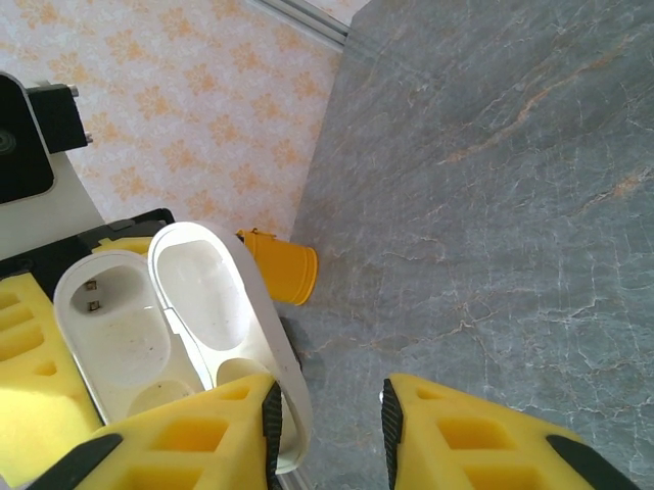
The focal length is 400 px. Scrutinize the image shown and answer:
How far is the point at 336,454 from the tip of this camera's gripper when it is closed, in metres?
0.395

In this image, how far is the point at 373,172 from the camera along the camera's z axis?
20.53 inches

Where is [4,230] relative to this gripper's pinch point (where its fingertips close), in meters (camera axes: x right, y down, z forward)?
(-0.114, -0.039, 0.044)

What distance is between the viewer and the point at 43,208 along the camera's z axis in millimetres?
146

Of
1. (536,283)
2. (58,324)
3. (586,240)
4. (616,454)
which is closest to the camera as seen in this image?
(58,324)

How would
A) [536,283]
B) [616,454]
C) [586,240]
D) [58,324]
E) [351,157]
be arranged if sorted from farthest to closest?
[351,157] → [536,283] → [586,240] → [616,454] → [58,324]

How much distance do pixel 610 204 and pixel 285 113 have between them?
0.634 m

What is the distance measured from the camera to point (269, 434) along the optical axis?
7.9cm

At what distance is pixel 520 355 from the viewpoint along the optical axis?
27.6cm

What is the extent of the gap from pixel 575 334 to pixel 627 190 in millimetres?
94

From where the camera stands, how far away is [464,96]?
399mm

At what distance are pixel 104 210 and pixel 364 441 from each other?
54.8cm

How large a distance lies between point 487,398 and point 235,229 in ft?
1.871

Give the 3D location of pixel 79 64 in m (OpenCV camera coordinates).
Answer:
(-0.399, -0.280, 0.626)

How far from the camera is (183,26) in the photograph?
685 mm

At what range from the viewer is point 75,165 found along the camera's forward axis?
63.7cm

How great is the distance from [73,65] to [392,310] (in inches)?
24.48

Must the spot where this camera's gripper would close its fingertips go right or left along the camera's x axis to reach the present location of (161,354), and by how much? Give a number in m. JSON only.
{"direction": "left", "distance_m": 0.041}

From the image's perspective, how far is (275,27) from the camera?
0.752 m

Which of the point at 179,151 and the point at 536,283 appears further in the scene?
the point at 179,151

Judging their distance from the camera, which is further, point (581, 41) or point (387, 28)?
point (387, 28)

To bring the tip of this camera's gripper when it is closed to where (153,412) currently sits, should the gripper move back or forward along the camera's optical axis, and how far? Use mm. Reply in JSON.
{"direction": "back", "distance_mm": 23}

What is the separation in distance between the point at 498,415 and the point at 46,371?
3.79 inches

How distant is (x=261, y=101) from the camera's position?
0.756 metres

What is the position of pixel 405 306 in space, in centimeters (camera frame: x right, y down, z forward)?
(7.4, 6.5, 39.7)

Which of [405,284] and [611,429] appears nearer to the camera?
[611,429]

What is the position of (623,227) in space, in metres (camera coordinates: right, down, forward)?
(0.177, -0.009, 0.239)
